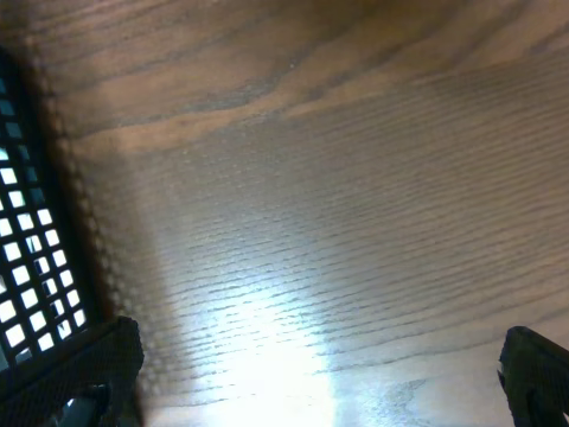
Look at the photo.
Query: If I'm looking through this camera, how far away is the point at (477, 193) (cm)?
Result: 22
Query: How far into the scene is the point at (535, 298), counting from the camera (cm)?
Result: 22
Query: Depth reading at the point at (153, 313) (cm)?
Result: 26
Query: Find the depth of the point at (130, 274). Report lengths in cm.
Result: 25
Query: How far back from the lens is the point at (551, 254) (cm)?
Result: 22
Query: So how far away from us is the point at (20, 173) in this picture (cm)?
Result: 22
